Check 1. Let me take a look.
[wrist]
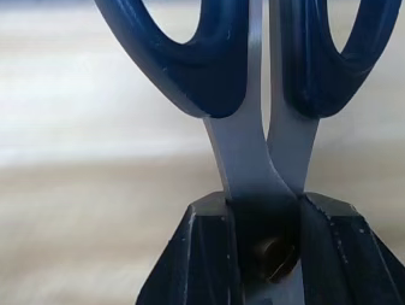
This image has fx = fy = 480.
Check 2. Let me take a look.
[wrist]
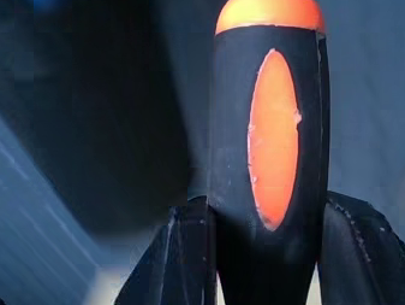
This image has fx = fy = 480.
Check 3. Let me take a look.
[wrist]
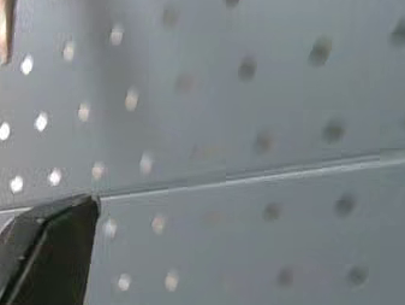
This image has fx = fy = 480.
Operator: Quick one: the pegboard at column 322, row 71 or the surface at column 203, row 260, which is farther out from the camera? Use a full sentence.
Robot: Between the surface at column 203, row 260 and the pegboard at column 322, row 71, the greater distance from the camera belongs to the surface at column 203, row 260.
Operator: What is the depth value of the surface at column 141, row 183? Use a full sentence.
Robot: Measured from the camera, the surface at column 141, row 183 is 0.182 m away.
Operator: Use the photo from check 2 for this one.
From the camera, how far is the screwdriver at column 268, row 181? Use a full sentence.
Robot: Relative to the camera, the screwdriver at column 268, row 181 sits at a depth of 0.090 m.
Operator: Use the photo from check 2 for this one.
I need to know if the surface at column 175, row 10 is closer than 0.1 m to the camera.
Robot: no
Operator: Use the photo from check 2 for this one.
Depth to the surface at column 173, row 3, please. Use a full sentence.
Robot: From the lens, the surface at column 173, row 3 is about 0.238 m away.
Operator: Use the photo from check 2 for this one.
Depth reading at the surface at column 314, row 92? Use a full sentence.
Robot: The distance from the camera to the surface at column 314, row 92 is 0.092 m.
